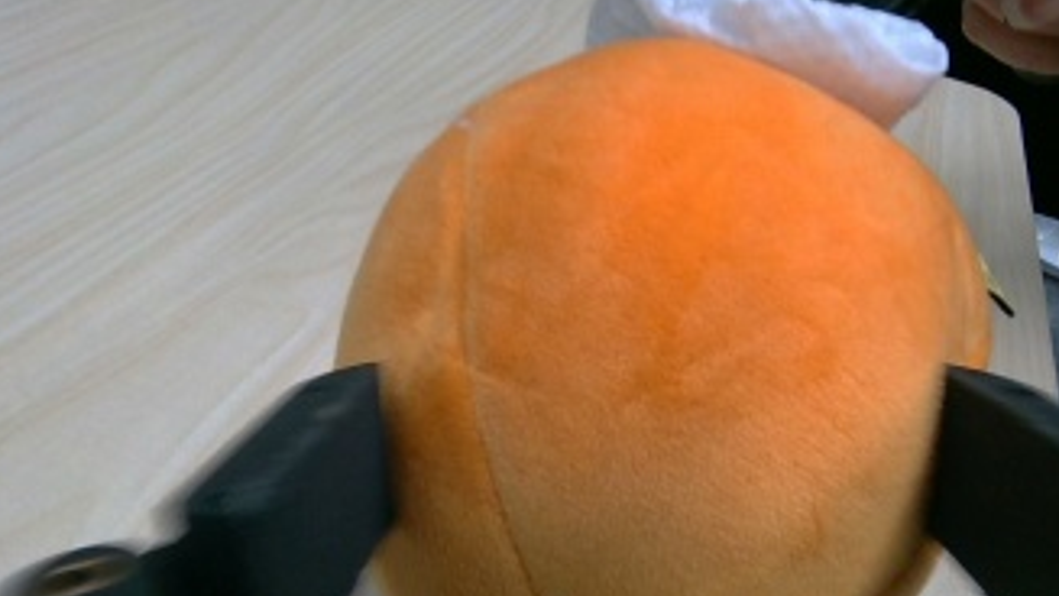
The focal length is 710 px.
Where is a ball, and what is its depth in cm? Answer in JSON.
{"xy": [652, 370], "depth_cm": 8.0}
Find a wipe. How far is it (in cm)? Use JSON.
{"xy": [782, 21], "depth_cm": 12.0}
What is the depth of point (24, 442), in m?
0.168
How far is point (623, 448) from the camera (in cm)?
8.2
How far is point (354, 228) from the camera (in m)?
0.239
